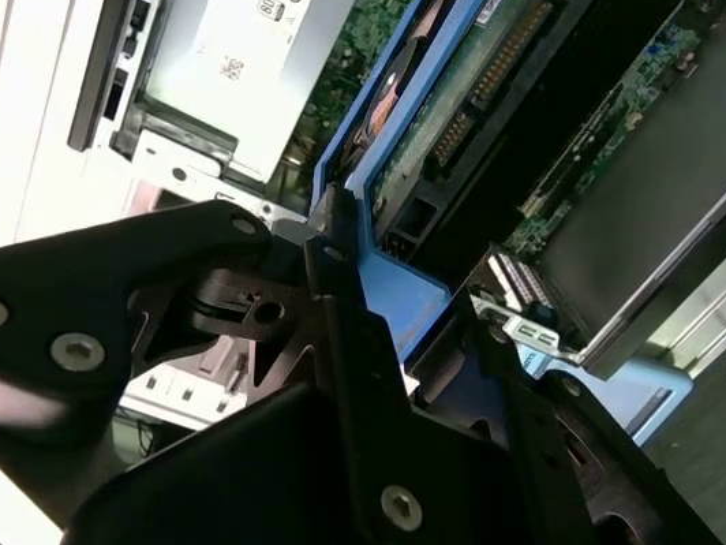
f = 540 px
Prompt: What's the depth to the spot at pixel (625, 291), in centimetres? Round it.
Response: 35

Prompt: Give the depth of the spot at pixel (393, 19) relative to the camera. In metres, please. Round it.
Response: 0.39

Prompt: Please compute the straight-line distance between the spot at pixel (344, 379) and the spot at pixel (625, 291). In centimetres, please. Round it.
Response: 32

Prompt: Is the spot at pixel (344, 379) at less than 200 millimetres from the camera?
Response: yes

